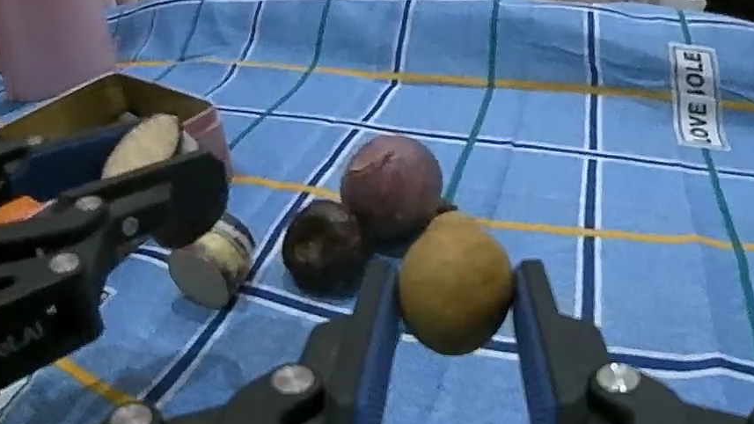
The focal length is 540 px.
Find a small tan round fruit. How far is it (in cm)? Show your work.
Position in the image: (454, 277)
Edge pixels: (413, 333), (495, 239)
Size in the image = sqrt((495 - 413)**2 + (333 - 239)**2) = 125 px
Physical size ~ 2.7 cm
Depth = focal length * physical size / size in the image = 540 * 2.7 / 125 = 11.7 cm
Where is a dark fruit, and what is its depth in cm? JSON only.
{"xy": [322, 249], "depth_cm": 22.2}
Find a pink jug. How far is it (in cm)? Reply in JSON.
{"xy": [53, 43], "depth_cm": 42.7}
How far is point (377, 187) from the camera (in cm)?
23.4
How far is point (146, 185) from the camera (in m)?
0.131
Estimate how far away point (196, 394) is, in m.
0.172
